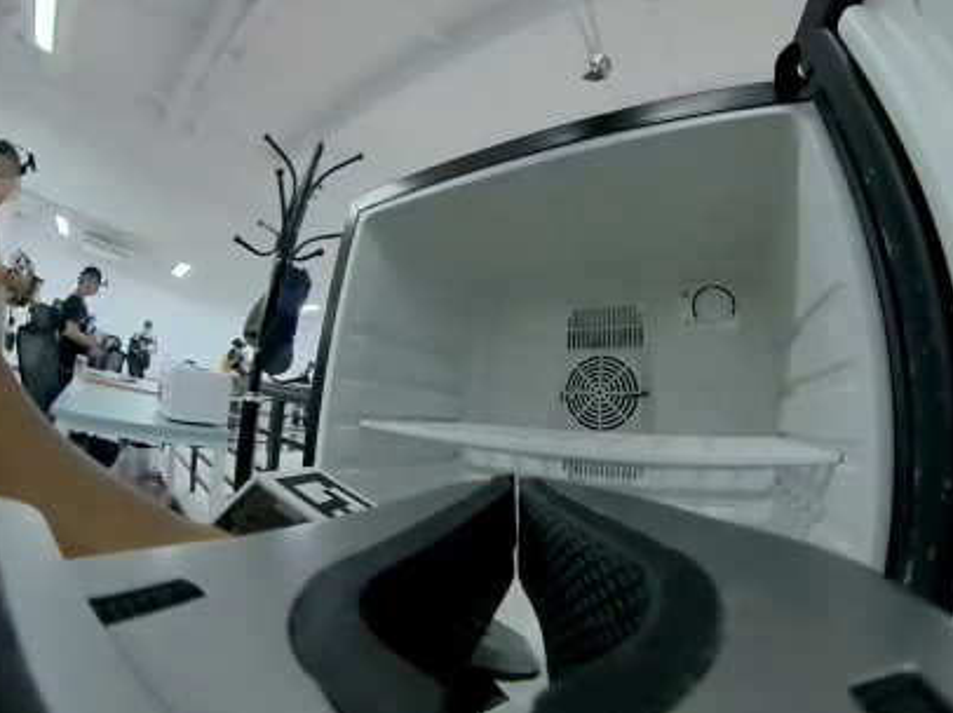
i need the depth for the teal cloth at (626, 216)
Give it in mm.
No teal cloth in view, so I can't say.
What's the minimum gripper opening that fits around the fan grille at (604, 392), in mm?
86 millimeters
